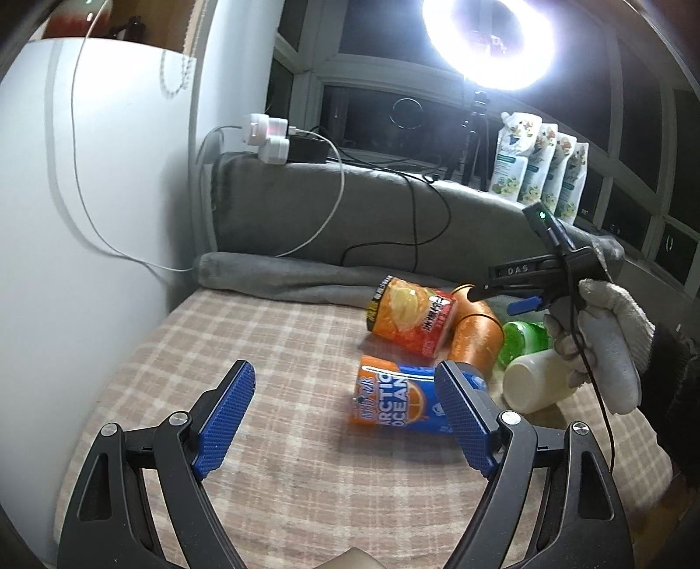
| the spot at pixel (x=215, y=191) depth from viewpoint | 372 millimetres |
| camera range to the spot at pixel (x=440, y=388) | 105 millimetres |
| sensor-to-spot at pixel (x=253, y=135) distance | 318 millimetres |
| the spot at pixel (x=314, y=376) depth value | 282 millimetres |
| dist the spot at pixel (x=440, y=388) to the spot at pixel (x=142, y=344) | 343 millimetres |
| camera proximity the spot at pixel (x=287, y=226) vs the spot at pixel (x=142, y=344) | the spot at pixel (x=142, y=344) |
